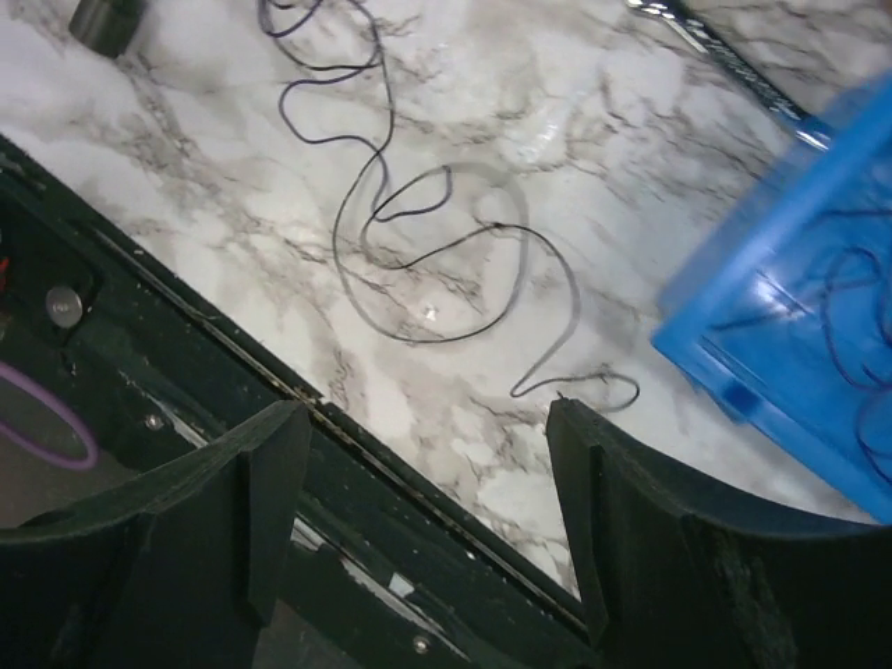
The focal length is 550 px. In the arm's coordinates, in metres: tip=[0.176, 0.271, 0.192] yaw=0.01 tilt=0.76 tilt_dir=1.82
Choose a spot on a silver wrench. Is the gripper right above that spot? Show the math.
Silver wrench: at (698, 34)
Going straight down, the gripper lands at: (507, 330)
Gap right in the image ≈ 0.097 m
Gap up in the image ≈ 0.152 m
Image right, in the arm's axes = (cos(yaw), sin(yaw)) = (cos(0.01), sin(0.01)) = (1.000, 0.010)
Image up, in the arm's axes = (-sin(yaw), cos(yaw)) = (-0.010, 1.000)
Move = gap right × image right + gap up × image up = 0.097 × (1.000, 0.010) + 0.152 × (-0.010, 1.000) = (0.095, 0.153) m
New position = tip + move = (0.176, 0.271) + (0.095, 0.153) = (0.271, 0.424) m
Distance to move = √(0.095² + 0.153²) = 0.180 m
Lined up (within 0.02 m)? 0.180 ≥ 0.02, so no
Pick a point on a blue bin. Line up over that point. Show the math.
Blue bin: at (778, 310)
Going straight down, the gripper lands at: (507, 330)
Gap right in the image ≈ 0.141 m
Gap up in the image ≈ 0.014 m
Image right, in the arm's axes = (cos(yaw), sin(yaw)) = (cos(0.01), sin(0.01)) = (1.000, 0.010)
Image up, in the arm's axes = (-sin(yaw), cos(yaw)) = (-0.010, 1.000)
Move = gap right × image right + gap up × image up = 0.141 × (1.000, 0.010) + 0.014 × (-0.010, 1.000) = (0.141, 0.015) m
New position = tip + move = (0.176, 0.271) + (0.141, 0.015) = (0.317, 0.286) m
Distance to move = √(0.141² + 0.015²) = 0.142 m
Already lined up (within 0.02 m)? 0.142 ≥ 0.02, so no
